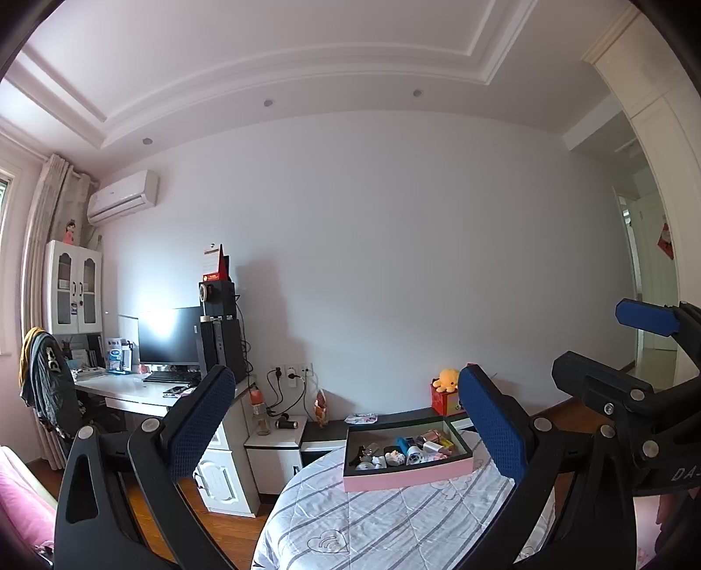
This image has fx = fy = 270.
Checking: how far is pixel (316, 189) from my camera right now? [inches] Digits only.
68.2
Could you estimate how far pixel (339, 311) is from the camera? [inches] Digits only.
64.9
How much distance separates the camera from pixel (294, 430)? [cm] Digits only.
135.2
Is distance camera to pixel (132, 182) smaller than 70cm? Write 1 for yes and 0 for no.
0
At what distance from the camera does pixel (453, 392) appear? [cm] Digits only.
138.1
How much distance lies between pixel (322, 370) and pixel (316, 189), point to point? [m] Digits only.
1.184
